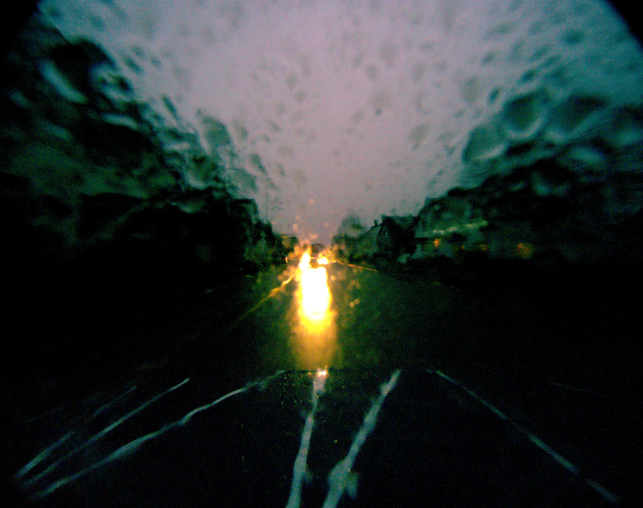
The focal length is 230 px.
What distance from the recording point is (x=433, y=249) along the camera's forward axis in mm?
29197

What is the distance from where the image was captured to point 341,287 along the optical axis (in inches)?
401

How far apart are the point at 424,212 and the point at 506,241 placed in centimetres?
1314

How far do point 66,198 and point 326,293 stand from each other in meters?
9.32

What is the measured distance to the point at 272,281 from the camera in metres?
13.7

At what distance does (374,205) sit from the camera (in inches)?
902

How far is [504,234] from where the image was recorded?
1898 cm

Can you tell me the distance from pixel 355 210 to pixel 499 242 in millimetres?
28199

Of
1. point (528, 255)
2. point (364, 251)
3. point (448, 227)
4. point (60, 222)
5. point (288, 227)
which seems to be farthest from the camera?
point (364, 251)

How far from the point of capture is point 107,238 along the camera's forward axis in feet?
29.8

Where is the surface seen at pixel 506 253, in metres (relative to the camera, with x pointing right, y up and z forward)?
(15.36, 0.26, 18.85)

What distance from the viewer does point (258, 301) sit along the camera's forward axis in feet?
24.8

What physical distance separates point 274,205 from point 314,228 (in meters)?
5.38

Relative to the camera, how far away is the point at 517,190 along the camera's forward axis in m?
7.82

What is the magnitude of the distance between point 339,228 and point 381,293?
37700mm

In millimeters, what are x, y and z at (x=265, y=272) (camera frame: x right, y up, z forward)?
(-5023, -1402, 19642)

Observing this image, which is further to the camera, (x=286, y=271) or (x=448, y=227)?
(x=448, y=227)

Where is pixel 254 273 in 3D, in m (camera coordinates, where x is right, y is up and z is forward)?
(-5.92, -1.43, 19.53)

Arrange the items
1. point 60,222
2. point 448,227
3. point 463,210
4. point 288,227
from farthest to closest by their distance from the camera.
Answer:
point 288,227
point 448,227
point 463,210
point 60,222

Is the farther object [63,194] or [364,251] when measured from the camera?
[364,251]

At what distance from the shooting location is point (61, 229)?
7285 mm

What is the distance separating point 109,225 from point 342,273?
1341 cm
